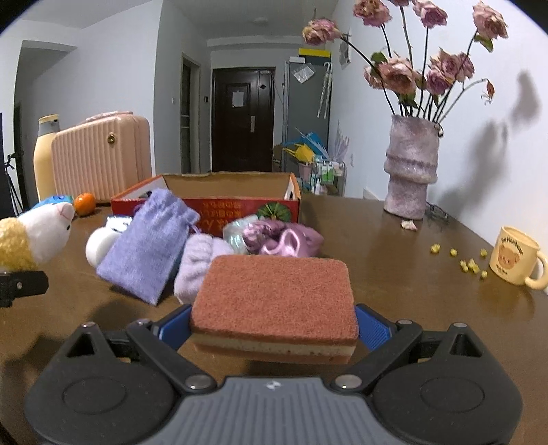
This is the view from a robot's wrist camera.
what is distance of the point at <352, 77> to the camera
That's 166.6 centimetres.

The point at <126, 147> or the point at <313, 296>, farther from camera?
The point at <126, 147>, it's more distant.

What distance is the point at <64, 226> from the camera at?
17.2 centimetres from the camera.

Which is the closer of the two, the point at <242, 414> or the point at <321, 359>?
The point at <242, 414> is nearer.

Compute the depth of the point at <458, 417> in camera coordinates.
The depth is 3.5 centimetres.

